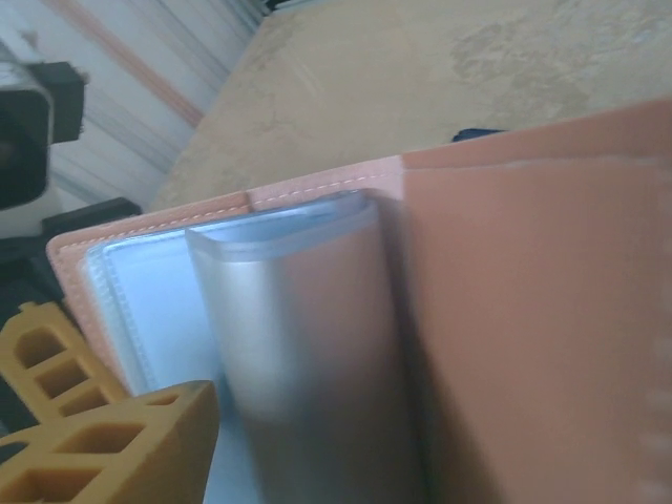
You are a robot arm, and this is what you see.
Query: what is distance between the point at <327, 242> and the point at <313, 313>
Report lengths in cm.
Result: 1.2 cm
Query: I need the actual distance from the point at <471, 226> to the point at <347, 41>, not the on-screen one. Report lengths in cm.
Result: 60.8 cm
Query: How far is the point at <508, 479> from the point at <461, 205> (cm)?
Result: 4.4 cm
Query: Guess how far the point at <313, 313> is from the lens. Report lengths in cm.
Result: 6.8 cm
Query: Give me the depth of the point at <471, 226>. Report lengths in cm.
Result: 6.1 cm
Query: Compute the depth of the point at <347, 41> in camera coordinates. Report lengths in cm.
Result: 59.2 cm
